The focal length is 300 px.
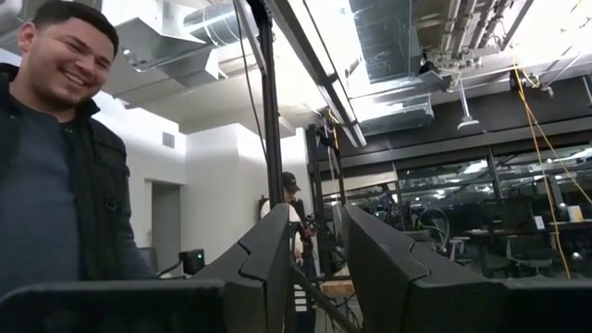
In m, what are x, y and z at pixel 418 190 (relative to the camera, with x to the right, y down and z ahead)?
(1.937, 0.384, 4.683)

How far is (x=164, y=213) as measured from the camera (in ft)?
15.914

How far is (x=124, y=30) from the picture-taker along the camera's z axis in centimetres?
217.1

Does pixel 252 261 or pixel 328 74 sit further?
pixel 328 74

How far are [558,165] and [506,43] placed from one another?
1901 mm

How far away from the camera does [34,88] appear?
1.803ft

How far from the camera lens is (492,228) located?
161.32 inches

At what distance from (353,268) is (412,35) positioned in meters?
3.082

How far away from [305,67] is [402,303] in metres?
2.363

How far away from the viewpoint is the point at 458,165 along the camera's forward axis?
457.9 cm

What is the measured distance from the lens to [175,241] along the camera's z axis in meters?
4.699

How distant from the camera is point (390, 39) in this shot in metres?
2.736

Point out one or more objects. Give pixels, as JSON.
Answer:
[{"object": "person", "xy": [55, 158]}]

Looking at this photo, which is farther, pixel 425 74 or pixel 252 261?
pixel 425 74

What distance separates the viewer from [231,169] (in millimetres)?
4790

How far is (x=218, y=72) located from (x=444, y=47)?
276.1cm

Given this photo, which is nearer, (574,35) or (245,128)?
(574,35)

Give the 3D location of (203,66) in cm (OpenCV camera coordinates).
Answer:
(-82.8, -90.2, 272.9)
